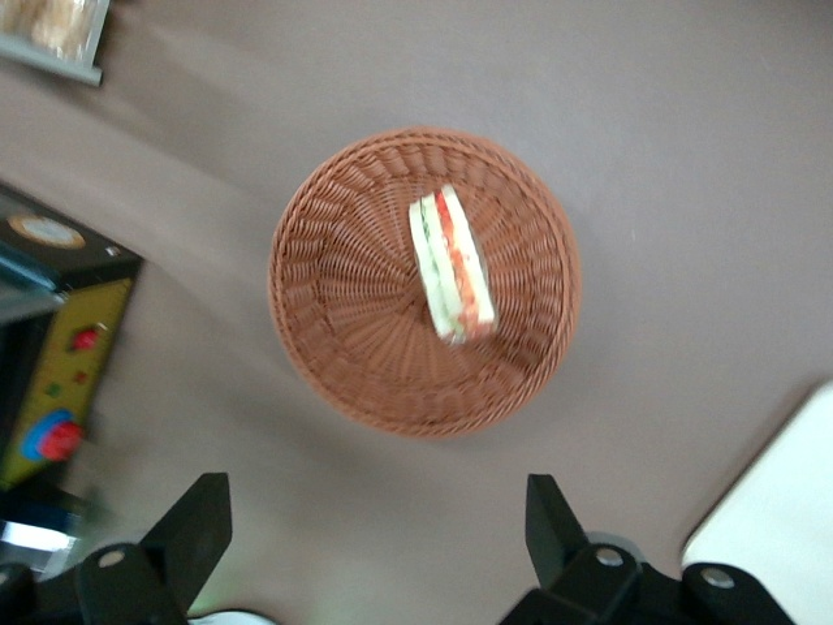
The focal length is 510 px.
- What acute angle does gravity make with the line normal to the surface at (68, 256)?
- 89 degrees
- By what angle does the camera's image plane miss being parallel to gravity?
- 77 degrees
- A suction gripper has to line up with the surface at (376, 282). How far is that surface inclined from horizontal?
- 4 degrees
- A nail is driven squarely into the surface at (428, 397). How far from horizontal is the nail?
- 50 degrees
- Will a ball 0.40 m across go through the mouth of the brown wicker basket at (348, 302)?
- no
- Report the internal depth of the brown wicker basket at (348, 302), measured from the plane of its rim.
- 0.04 m
